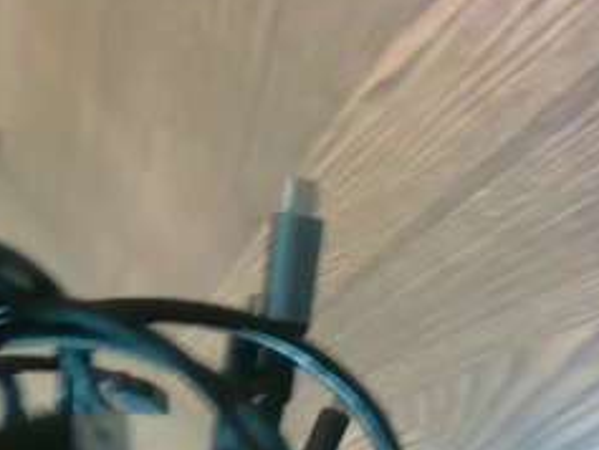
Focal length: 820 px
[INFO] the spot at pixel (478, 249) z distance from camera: 0.457 meters
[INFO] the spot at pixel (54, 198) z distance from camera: 1.006 meters
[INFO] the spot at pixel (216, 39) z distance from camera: 0.540 meters
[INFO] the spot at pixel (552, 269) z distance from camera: 0.425 meters
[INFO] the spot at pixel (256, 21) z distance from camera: 0.498 meters
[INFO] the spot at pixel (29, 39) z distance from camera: 0.787 meters
